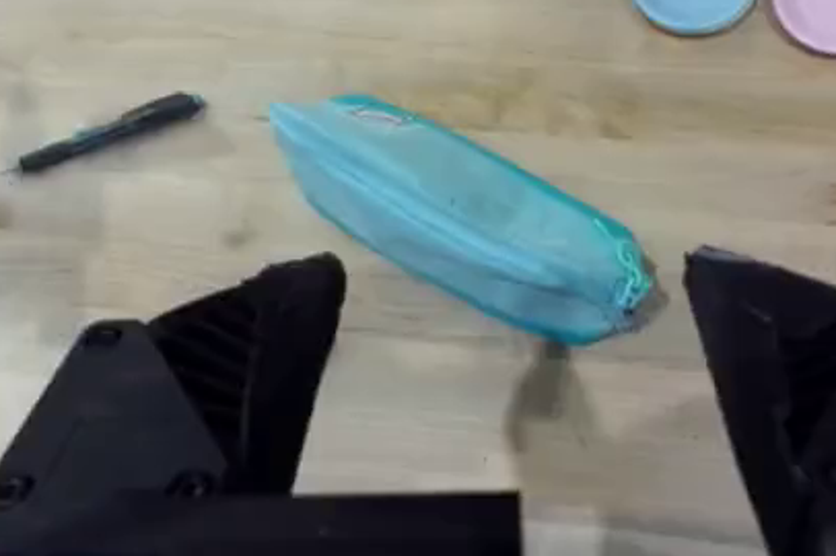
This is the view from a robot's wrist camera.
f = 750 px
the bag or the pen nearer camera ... the bag
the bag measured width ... 0.08 meters
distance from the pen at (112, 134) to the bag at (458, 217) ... 0.29 meters
